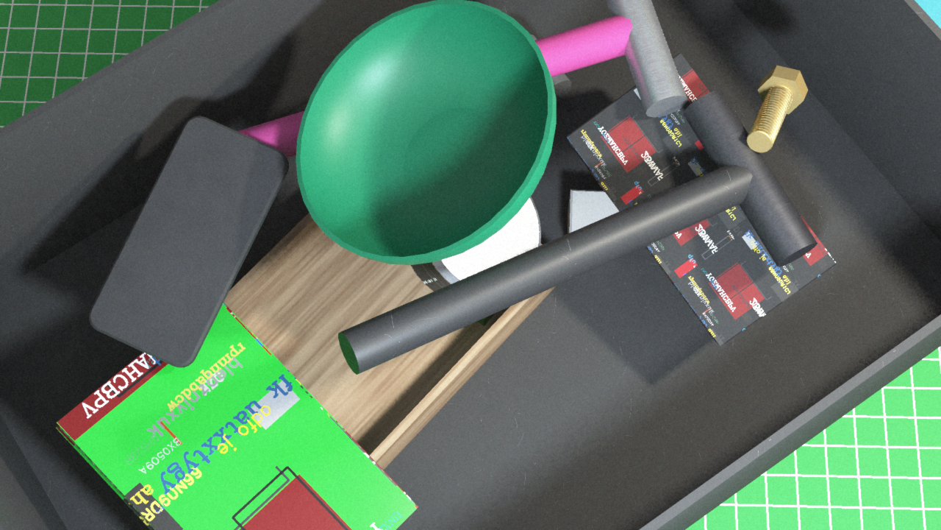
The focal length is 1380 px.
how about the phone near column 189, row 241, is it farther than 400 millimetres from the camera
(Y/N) Y
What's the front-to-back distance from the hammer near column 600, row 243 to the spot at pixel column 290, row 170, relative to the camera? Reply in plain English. By about 191 millimetres.
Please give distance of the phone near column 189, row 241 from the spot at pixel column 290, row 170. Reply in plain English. Somewhere around 150 millimetres.
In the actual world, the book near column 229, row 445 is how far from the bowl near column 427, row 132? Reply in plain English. ~224 millimetres
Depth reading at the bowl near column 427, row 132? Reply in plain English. About 840 millimetres from the camera.
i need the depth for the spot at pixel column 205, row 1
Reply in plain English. About 1019 millimetres.
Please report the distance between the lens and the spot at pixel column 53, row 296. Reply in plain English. Roughly 939 millimetres from the viewpoint.
